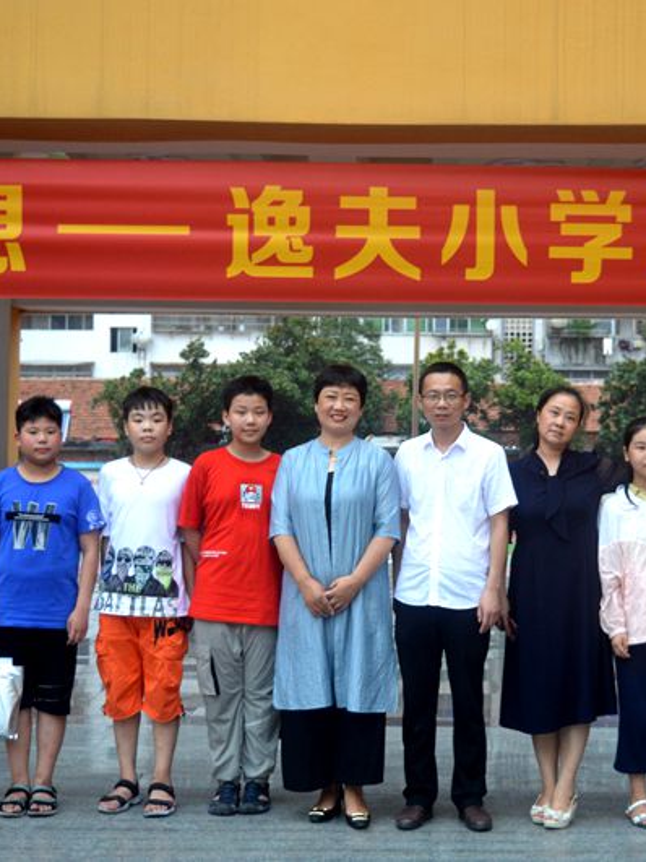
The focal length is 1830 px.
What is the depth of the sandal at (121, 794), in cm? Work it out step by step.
Edge pixels: (136, 781), (105, 814)
Actual span ≈ 17.0 cm
Span in the image = √((136 - 105)² + (814 - 781)²) = 45 px
Distance from the camera = focal length × actual span / span in the image = 1830 × 17.0 / 45 = 691.3 cm
